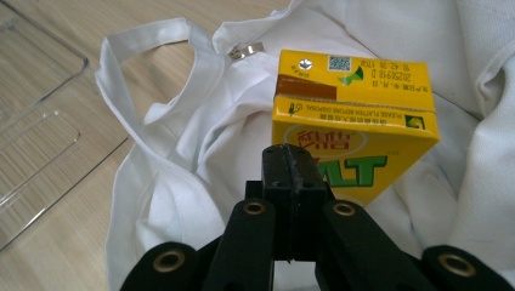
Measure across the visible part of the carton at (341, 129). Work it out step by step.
Real size ≈ 6.1 cm
Opposite edges: (274, 122), (438, 139)
Size in the image = √((438 − 274)² + (139 − 122)²) = 165 px
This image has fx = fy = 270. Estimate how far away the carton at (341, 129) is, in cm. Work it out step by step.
Depth = focal length × real size ÷ size in the image = 270 × 6.1 ÷ 165 = 10.0 cm
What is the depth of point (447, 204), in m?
0.168
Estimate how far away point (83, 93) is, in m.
0.259
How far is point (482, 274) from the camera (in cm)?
5.1
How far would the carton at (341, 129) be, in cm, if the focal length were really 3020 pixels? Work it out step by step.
Depth = focal length × real size ÷ size in the image = 3020 × 6.1 ÷ 165 = 111.6 cm
